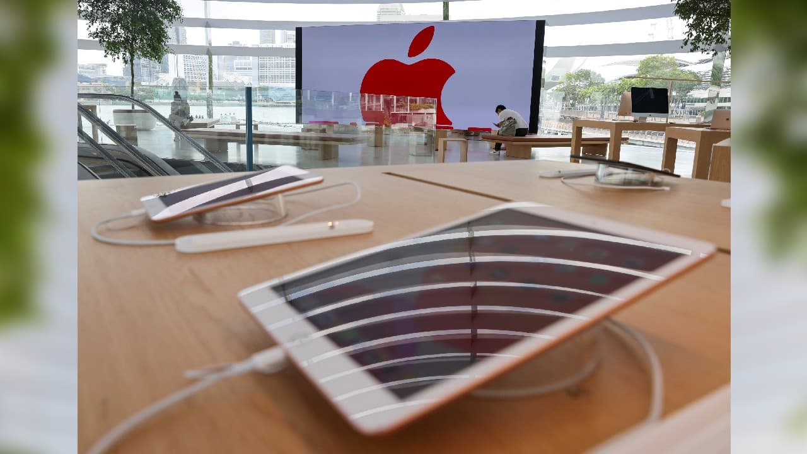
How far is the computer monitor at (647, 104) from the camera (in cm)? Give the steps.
Edges: (631, 102), (669, 102)
Real size parallel to the image plane ≈ 35.2 cm
Size in the image = 669 - 631 = 38 px
Focal length ≈ 570 px
Depth = focal length · real size / size in the image = 570 · 35.2 / 38 = 528.0 cm
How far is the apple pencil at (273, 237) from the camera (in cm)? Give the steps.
Edges: (173, 246), (373, 224)
Real size parallel to the image plane ≈ 20.3 cm
Size in the image = √((373 - 173)² + (246 - 224)²) = 201 px
Depth = focal length · real size / size in the image = 570 · 20.3 / 201 = 57.6 cm
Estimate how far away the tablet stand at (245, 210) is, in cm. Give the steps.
Edges: (196, 221), (285, 200)
Real size parallel to the image plane ≈ 11.5 cm
Size in the image = √((285 - 196)² + (221 - 200)²) = 91 px
Depth = focal length · real size / size in the image = 570 · 11.5 / 91 = 72.0 cm
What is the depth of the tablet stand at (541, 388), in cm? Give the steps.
Edges: (471, 395), (601, 341)
Real size parallel to the image plane ≈ 7.3 cm
Size in the image = √((601 - 471)² + (395 - 341)²) = 141 px
Depth = focal length · real size / size in the image = 570 · 7.3 / 141 = 29.5 cm
